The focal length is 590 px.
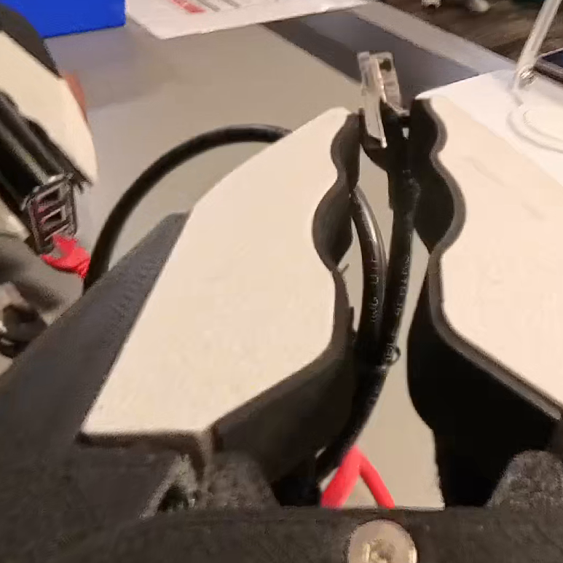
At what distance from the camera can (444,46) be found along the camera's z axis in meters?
0.607

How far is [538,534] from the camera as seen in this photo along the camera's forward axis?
0.178 feet

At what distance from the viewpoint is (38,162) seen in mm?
260

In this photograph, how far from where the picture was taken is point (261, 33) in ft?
1.988

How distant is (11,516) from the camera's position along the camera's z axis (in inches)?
2.71

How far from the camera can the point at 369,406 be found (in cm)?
14.9

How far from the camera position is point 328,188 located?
10.0 centimetres

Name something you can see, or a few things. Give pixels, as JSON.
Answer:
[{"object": "black cord", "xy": [379, 277]}]
